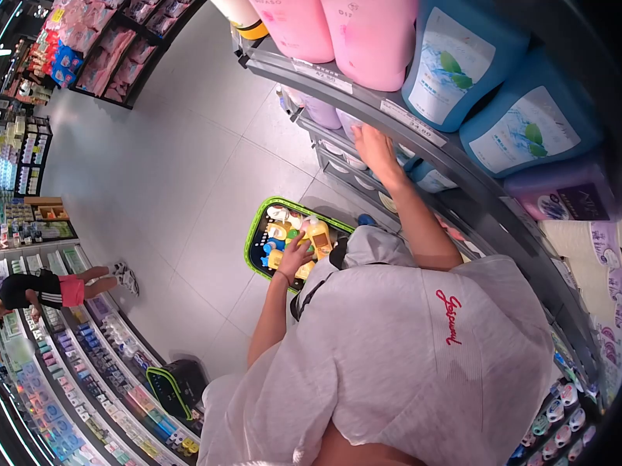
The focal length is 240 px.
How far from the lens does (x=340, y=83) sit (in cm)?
28.9

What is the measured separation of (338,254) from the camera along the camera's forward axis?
0.478 metres

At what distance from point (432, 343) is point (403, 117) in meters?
0.268

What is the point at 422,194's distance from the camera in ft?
1.891

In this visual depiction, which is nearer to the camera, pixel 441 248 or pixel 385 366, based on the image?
pixel 385 366

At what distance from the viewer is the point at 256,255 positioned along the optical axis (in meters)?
1.124

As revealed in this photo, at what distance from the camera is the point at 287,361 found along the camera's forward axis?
0.273 m

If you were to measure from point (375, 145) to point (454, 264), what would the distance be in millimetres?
242

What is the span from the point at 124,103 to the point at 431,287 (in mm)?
2824

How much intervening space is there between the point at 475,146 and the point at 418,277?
0.611ft

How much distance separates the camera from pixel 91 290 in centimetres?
151.5

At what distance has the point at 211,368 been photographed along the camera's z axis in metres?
1.708

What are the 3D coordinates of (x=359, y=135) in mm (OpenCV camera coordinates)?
(93, -178, 410)

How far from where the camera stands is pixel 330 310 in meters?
0.330

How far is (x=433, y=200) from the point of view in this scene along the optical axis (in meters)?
0.577

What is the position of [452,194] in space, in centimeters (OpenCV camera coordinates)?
(38.5, -10.2, 56.0)

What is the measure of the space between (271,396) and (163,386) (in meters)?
2.041

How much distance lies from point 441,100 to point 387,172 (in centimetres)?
18.1

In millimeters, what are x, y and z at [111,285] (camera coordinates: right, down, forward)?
(-1737, 476, 1530)
